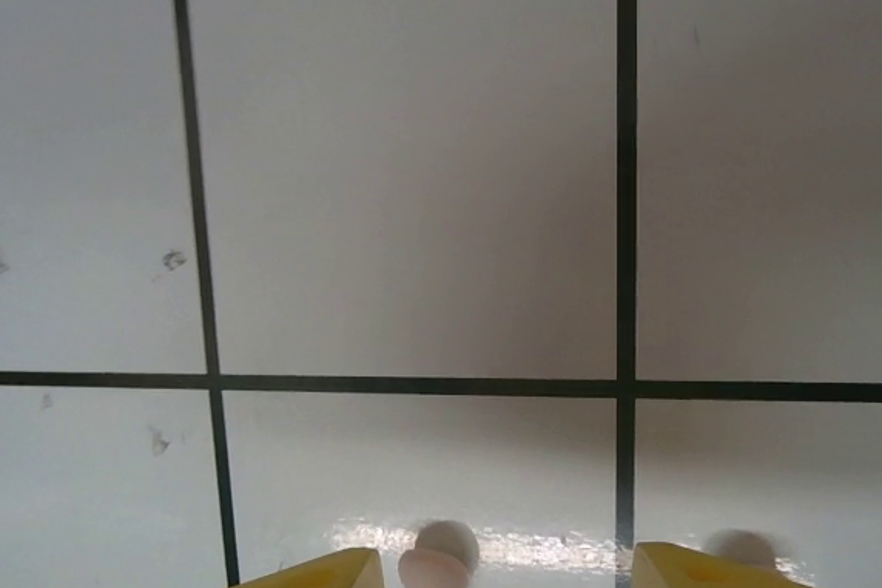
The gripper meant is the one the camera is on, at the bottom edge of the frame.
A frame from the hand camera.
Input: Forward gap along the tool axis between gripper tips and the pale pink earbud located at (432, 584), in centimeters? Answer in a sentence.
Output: The approach depth from the fingertips to the pale pink earbud located at (432, 584) is about 3.6 centimeters.
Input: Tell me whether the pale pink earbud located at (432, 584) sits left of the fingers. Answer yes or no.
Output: yes
